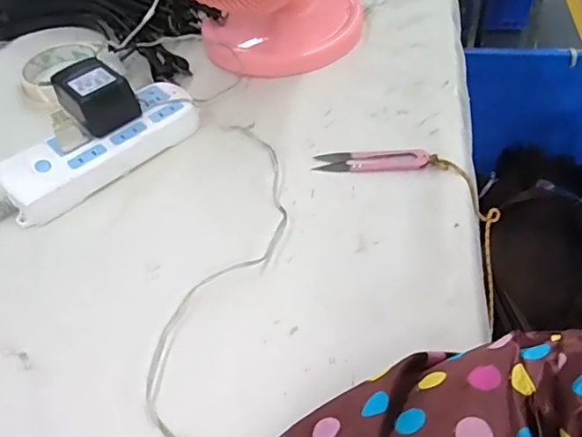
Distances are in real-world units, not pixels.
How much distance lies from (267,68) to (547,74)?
801mm

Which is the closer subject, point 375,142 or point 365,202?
point 365,202

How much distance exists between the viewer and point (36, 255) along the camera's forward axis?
1.473ft

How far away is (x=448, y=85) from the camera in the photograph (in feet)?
1.67

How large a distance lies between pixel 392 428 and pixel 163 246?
0.26 meters

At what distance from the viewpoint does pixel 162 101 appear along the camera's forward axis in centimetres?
51.8

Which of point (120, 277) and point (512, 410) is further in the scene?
point (120, 277)

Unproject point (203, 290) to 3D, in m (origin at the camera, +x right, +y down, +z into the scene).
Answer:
(-0.064, 0.054, 0.396)

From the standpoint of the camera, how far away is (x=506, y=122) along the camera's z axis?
1.19 meters

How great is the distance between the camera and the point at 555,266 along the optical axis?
3.301 feet

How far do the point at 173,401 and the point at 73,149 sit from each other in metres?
0.26

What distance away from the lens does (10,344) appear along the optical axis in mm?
388

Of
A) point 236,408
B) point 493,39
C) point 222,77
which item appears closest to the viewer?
point 236,408

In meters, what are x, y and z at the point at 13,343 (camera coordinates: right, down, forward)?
(-0.195, 0.088, 0.389)

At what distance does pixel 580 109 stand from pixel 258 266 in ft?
3.36

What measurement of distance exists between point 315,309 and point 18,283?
0.780ft

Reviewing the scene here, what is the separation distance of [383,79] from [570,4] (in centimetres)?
202.7

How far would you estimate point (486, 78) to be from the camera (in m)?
1.15

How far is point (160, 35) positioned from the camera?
641 millimetres

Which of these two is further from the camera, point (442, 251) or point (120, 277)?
point (120, 277)

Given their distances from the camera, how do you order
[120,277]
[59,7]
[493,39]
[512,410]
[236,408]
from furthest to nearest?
[493,39], [59,7], [120,277], [236,408], [512,410]

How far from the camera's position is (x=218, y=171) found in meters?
0.49

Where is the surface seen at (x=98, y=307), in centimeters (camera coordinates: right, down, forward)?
(-14.5, 6.7, 40.8)
